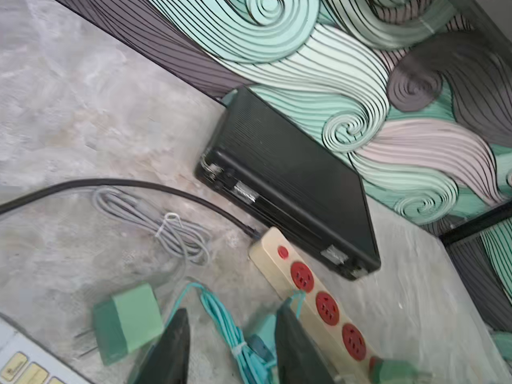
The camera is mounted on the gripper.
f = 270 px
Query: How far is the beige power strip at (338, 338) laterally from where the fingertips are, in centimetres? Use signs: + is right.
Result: 12.3
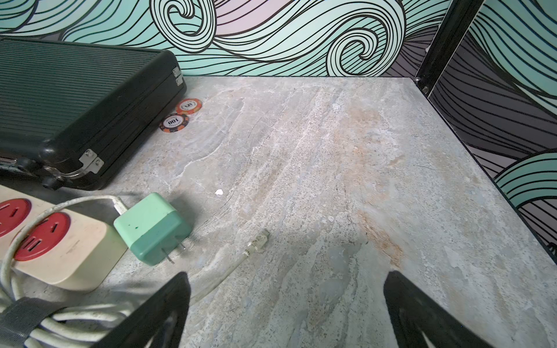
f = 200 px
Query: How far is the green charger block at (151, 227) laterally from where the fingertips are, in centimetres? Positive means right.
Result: -11.4
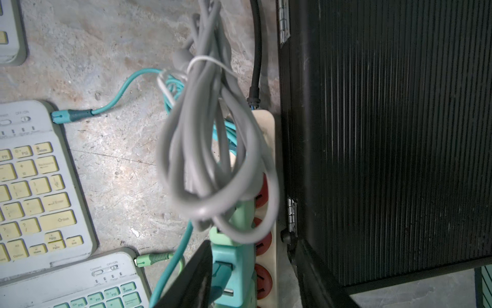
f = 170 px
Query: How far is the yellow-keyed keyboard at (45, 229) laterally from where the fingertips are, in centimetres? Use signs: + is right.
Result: -20.3
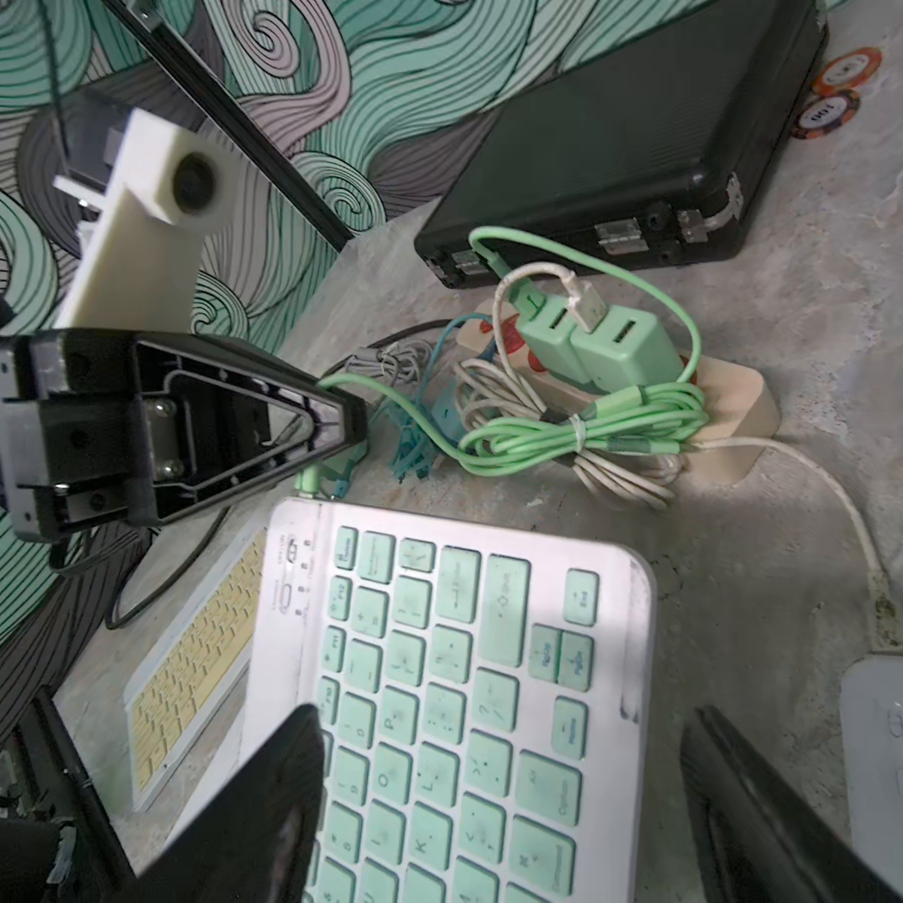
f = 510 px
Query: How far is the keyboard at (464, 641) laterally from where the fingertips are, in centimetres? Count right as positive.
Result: -1.0
